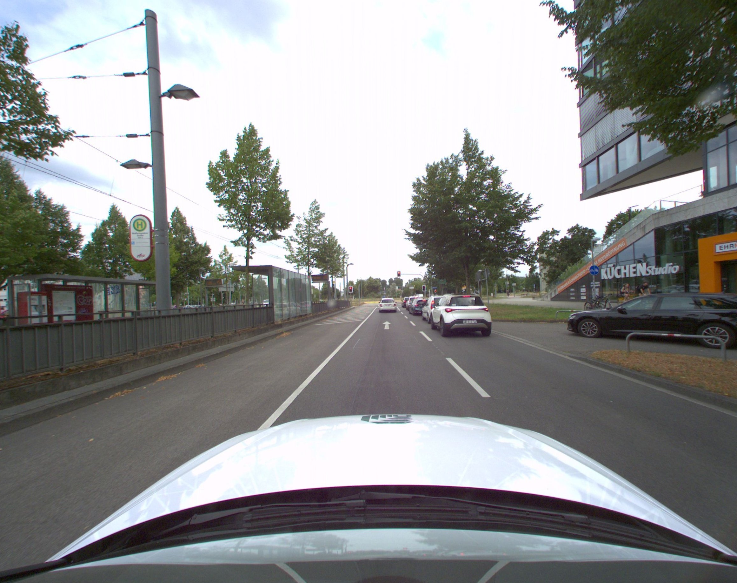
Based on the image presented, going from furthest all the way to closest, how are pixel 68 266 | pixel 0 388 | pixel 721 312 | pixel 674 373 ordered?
1. pixel 68 266
2. pixel 721 312
3. pixel 674 373
4. pixel 0 388

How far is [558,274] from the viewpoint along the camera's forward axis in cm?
7084

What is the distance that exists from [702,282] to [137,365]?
87.4 feet

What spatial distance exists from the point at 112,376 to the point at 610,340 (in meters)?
12.8

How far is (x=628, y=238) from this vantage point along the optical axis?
916 inches

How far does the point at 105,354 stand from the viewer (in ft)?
19.5

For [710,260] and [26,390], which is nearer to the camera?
[26,390]

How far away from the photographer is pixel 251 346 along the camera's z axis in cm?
1016

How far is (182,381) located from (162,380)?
43 centimetres

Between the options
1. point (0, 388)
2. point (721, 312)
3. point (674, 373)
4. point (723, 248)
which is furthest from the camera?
point (723, 248)

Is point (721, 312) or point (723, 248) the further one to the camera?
point (723, 248)

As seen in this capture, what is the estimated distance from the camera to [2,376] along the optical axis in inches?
174

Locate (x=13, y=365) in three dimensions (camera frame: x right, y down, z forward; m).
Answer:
(-4.97, 1.03, 4.53)

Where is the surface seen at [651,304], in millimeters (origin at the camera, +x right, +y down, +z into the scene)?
(8595, 392, 8945)

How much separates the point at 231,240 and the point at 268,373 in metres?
9.05

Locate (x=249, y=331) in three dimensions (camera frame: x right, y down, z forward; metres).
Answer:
(-4.40, 1.49, 11.60)

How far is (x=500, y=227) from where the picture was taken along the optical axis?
71.8 ft

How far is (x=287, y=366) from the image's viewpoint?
6.95m

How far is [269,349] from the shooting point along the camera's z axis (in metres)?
9.66

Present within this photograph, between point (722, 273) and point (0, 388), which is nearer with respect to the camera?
point (0, 388)

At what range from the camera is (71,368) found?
17.6 feet

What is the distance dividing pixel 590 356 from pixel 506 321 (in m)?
10.4

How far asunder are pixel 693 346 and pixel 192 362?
12770 millimetres
